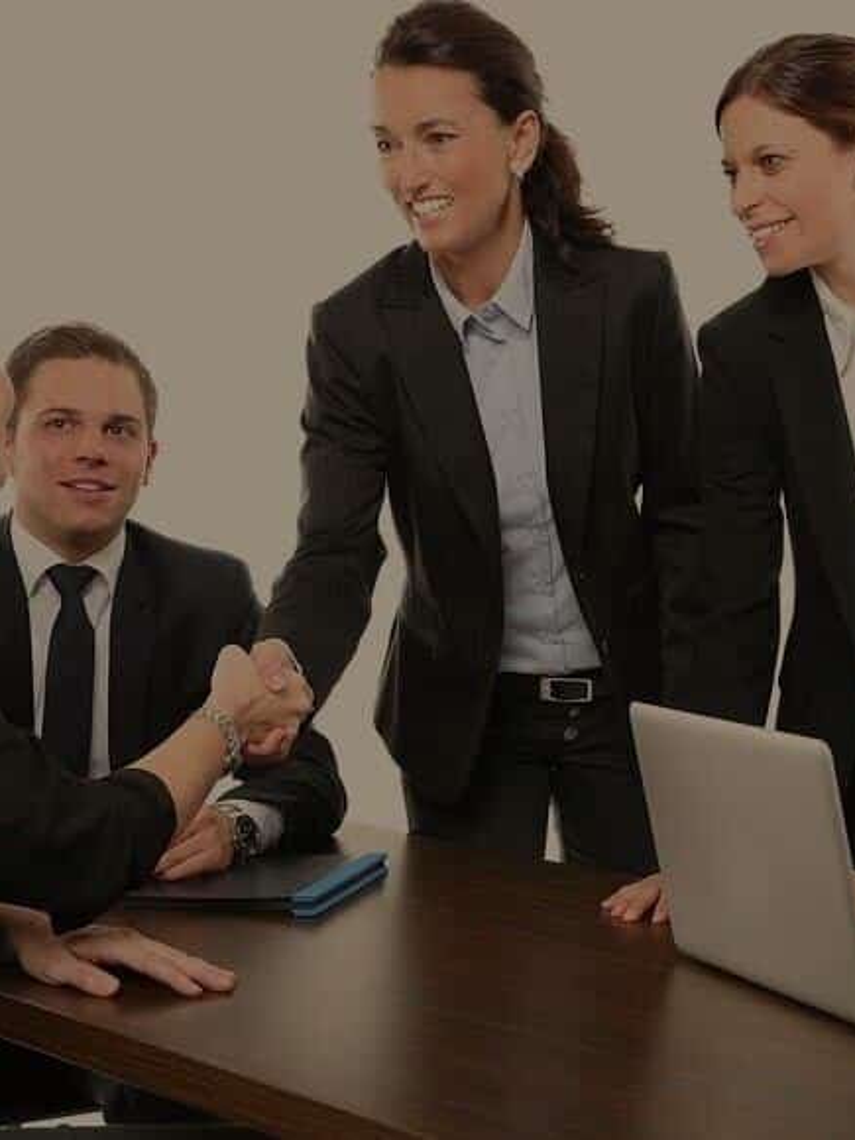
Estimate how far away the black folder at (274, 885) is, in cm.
284.0
